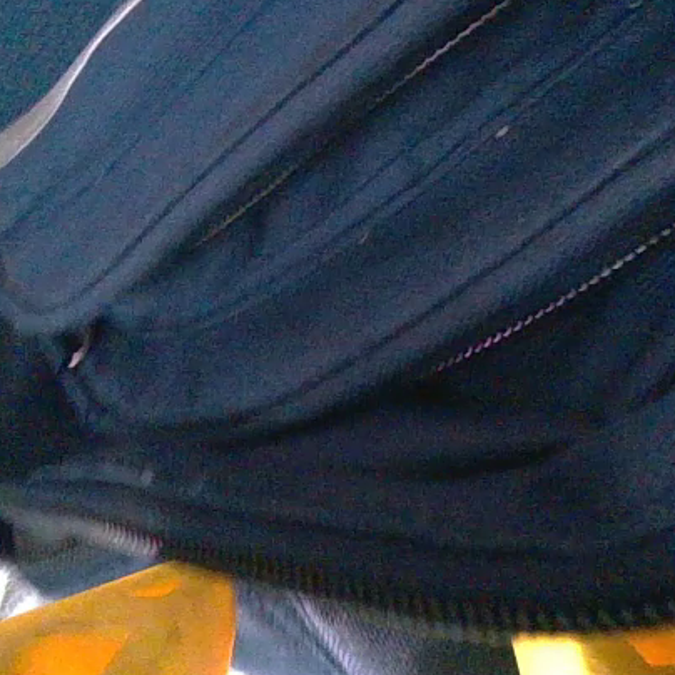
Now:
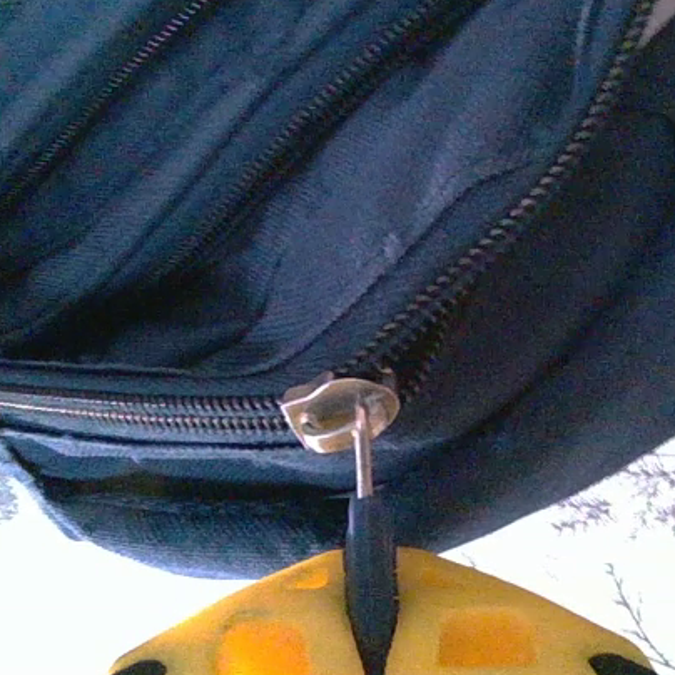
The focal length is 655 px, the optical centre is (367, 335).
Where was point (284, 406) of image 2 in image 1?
moved
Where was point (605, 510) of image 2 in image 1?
out of view
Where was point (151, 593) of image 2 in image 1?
out of view
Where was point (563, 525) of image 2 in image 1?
out of view
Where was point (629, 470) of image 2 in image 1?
out of view
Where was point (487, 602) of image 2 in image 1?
on the gripper
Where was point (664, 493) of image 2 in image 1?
out of view
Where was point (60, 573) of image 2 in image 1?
out of view
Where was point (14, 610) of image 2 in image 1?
out of view
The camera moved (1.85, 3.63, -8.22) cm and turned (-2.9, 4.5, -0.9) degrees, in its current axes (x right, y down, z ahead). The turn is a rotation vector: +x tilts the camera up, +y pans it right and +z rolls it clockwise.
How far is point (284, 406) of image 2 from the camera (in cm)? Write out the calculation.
Same point in image 1: it moved, so can't triangulate
Depth: about 8.6 cm
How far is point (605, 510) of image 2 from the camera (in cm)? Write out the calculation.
Same point in image 1: out of view, so can't triangulate
Depth: about 17.9 cm
